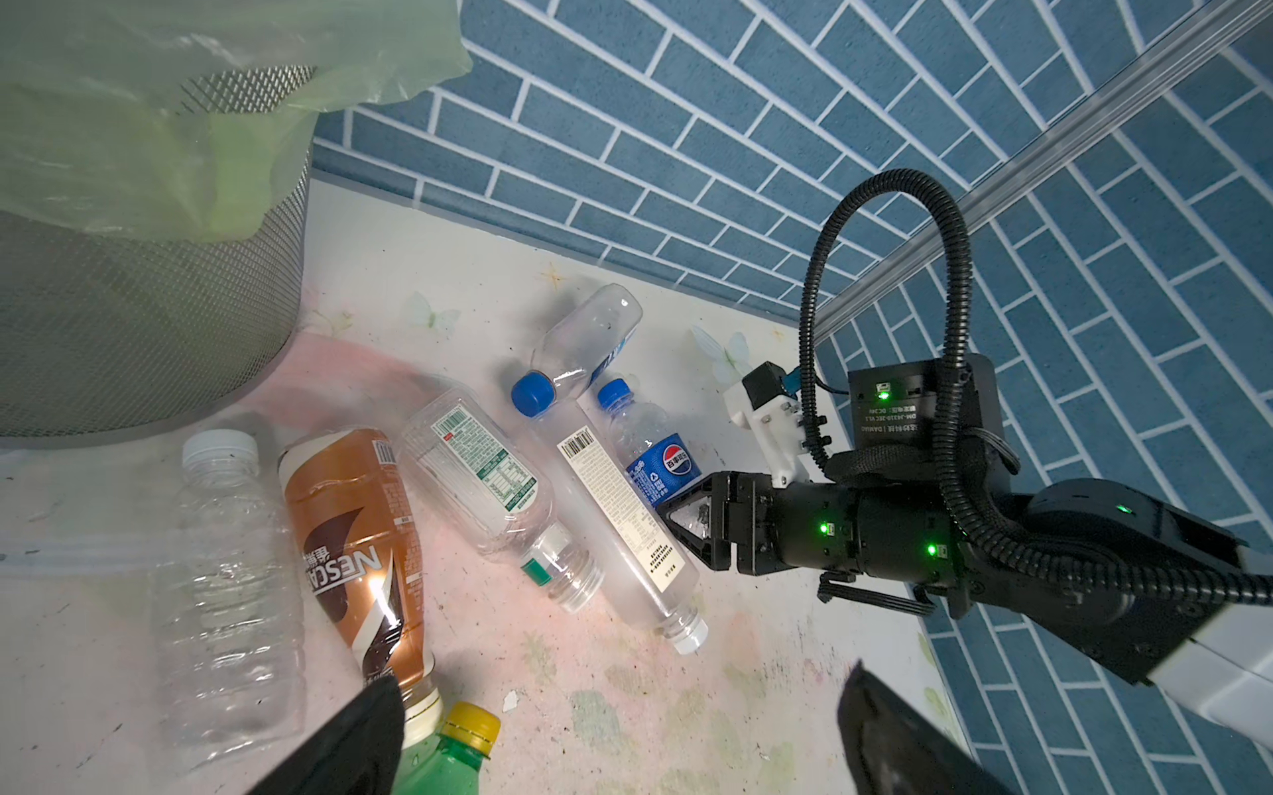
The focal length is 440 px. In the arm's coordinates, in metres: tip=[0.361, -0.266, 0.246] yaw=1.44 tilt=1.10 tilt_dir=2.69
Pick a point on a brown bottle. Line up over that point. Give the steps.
Brown bottle: pixel (338, 470)
Where the gripper would land: (404, 715)
Error right in the picture ≈ -0.069 m
Error up in the picture ≈ 0.107 m
Picture right, in the arm's axes = (cos(yaw), sin(yaw)) = (cos(1.44), sin(1.44)) = (0.130, 0.991)
Picture up, in the arm's axes = (-sin(yaw), cos(yaw)) = (-0.991, 0.130)
Move = error right * picture right + error up * picture up = -0.069 * (0.130, 0.991) + 0.107 * (-0.991, 0.130) = (-0.115, -0.054) m
Goal = tip + move = (0.361, -0.266) + (-0.115, -0.054) = (0.246, -0.320) m
Length of the move = sqrt((-0.115)^2 + (-0.054)^2) = 0.127 m
Lined up already (within 0.02 m)? 0.127 >= 0.02, so no
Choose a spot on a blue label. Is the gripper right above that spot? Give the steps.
Blue label: pixel (665, 470)
Where the gripper would land: (404, 715)
Error right in the picture ≈ 0.159 m
Error up in the picture ≈ 0.164 m
Picture right, in the arm's axes = (cos(yaw), sin(yaw)) = (cos(1.44), sin(1.44)) = (0.130, 0.991)
Picture up, in the arm's axes = (-sin(yaw), cos(yaw)) = (-0.991, 0.130)
Move = error right * picture right + error up * picture up = 0.159 * (0.130, 0.991) + 0.164 * (-0.991, 0.130) = (-0.142, 0.179) m
Goal = tip + move = (0.361, -0.266) + (-0.142, 0.179) = (0.219, -0.087) m
Length of the move = sqrt((-0.142)^2 + 0.179^2) = 0.228 m
Lined up (within 0.02 m)? 0.228 >= 0.02, so no
